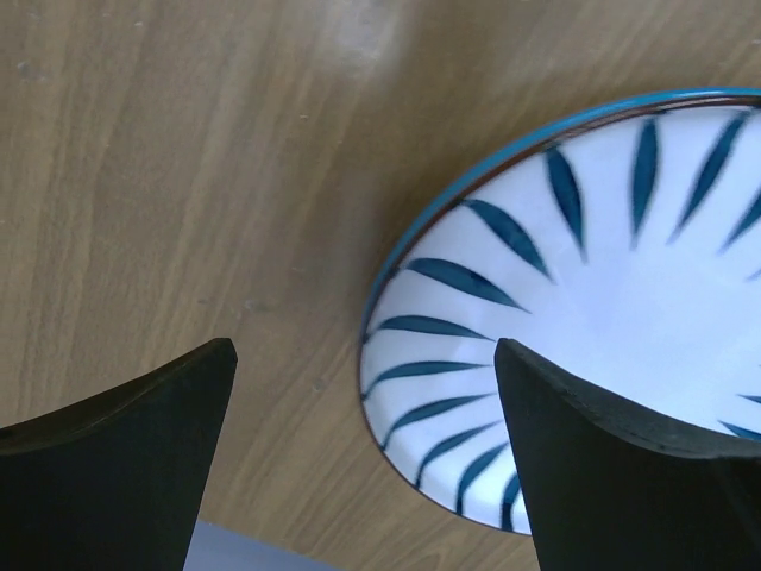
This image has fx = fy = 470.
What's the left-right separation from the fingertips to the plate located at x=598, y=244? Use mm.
For the plate located at x=598, y=244: 77 mm to the right.
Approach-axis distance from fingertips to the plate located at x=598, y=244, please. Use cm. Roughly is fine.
Something like 3 cm.
